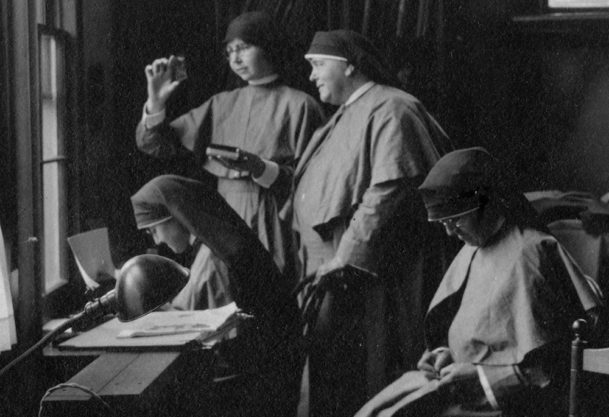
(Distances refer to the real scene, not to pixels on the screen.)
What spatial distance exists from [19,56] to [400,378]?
129 centimetres

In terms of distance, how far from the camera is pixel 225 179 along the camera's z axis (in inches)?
82.0

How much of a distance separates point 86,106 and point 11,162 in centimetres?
28

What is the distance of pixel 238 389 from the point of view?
6.79 feet

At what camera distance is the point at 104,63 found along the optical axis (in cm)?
209

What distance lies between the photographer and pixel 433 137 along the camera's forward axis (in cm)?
196

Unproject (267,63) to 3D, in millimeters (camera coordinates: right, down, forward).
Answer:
(-102, -400, 2055)

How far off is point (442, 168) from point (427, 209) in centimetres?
11

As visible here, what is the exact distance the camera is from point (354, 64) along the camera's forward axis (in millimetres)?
2008

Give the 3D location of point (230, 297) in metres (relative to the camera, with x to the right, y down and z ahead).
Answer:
(-0.21, 0.25, 2.10)

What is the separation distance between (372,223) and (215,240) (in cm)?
43

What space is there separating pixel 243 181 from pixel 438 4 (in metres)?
0.71

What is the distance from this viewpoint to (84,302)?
2160 millimetres

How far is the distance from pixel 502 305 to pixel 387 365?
0.35 m

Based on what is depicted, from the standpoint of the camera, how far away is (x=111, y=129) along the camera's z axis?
82.5 inches

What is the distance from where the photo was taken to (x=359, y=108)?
1.99 metres

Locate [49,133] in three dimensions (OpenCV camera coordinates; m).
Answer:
(-0.70, -0.21, 2.05)

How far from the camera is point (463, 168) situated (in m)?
1.88
